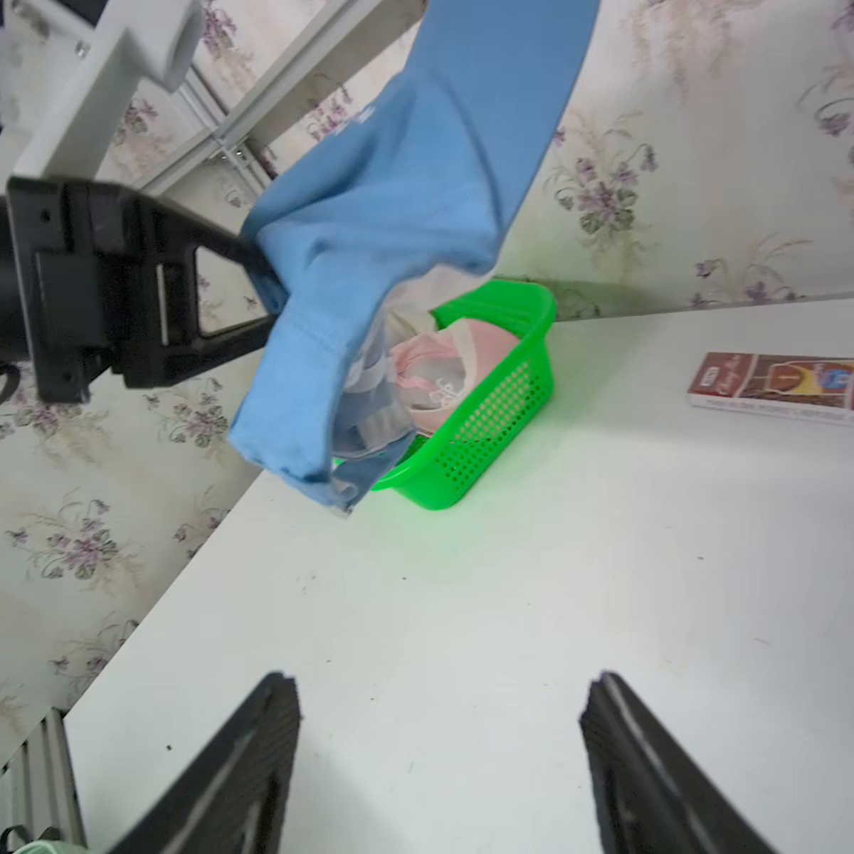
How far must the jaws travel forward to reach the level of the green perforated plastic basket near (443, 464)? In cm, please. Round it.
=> approximately 33 cm
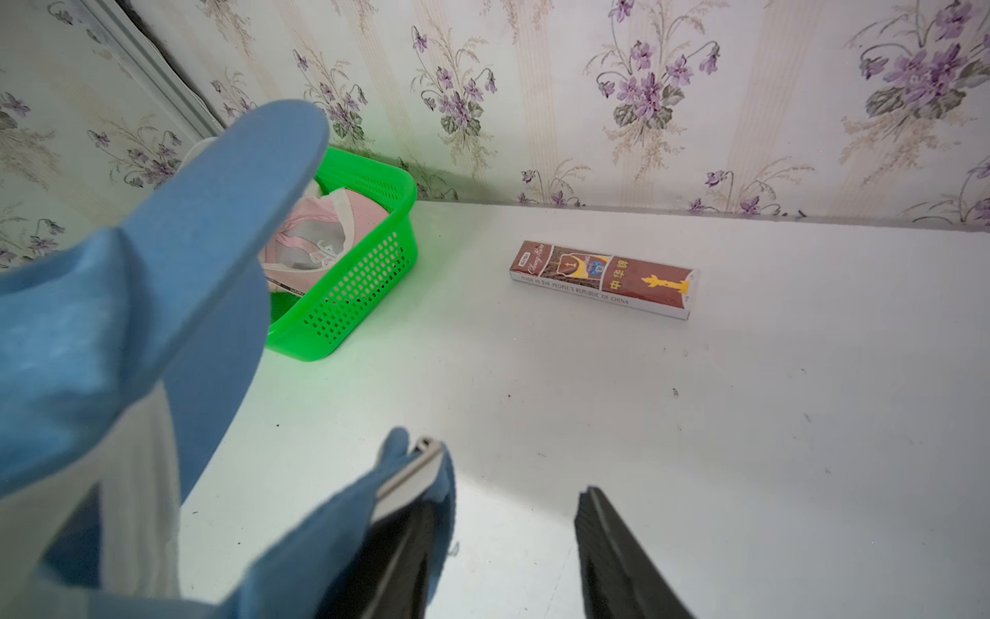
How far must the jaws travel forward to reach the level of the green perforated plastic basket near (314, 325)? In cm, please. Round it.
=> approximately 26 cm
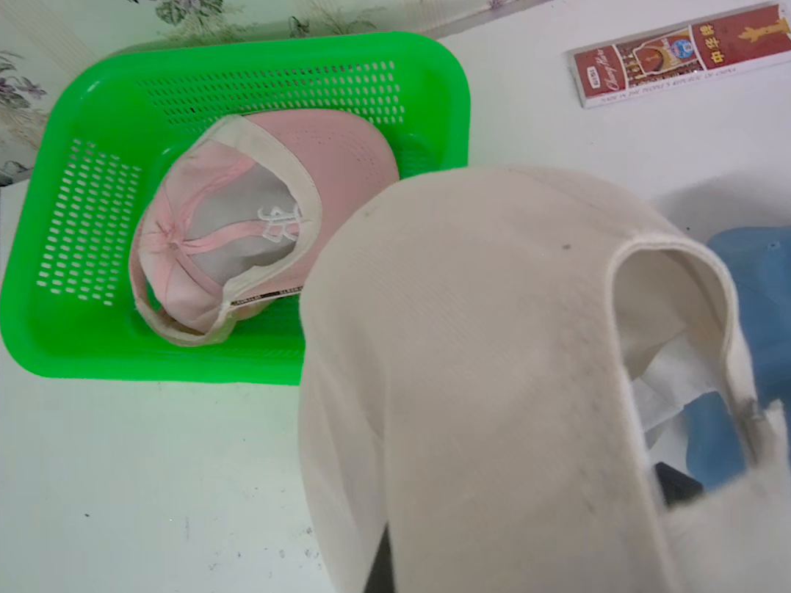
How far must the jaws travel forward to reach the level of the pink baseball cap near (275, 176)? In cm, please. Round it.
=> approximately 39 cm
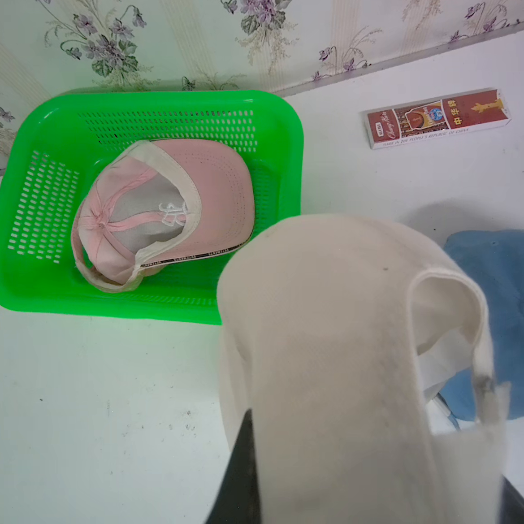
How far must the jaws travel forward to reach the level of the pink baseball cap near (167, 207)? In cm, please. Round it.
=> approximately 35 cm
